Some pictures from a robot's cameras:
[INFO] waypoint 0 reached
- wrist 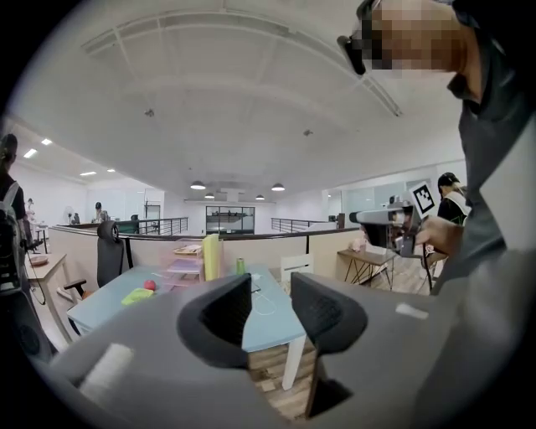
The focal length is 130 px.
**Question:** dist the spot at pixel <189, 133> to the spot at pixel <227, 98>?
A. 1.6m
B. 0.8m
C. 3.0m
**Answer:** A.

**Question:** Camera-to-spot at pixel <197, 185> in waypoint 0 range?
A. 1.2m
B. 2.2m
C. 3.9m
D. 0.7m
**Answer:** C.

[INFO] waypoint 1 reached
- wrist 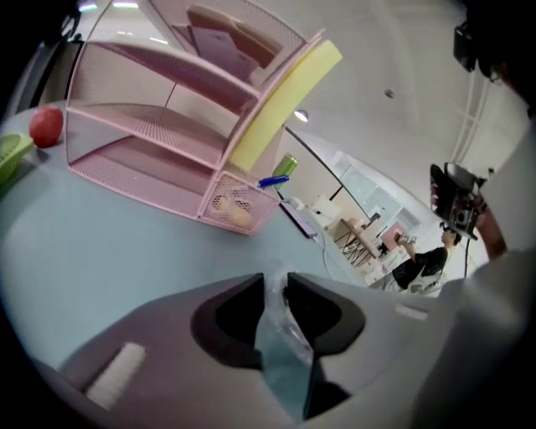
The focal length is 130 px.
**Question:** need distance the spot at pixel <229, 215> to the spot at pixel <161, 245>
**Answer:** 0.1m

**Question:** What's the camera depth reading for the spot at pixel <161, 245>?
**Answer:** 0.1m

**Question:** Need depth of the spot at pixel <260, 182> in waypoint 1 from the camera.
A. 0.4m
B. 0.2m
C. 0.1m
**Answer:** B.

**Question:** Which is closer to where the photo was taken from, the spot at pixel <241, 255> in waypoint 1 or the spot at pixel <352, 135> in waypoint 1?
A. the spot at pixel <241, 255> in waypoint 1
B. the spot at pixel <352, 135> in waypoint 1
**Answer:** A.

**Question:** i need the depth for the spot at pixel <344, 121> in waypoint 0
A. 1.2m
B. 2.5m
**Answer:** B.

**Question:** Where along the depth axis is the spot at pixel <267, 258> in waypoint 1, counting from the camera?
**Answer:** 0.2m

